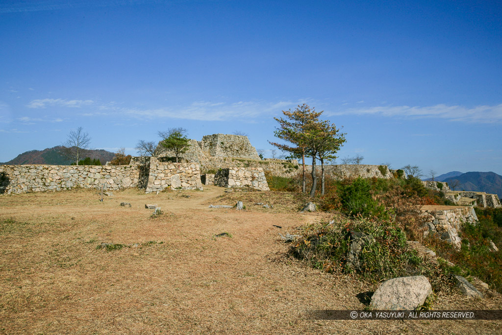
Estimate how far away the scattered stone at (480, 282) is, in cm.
517.6
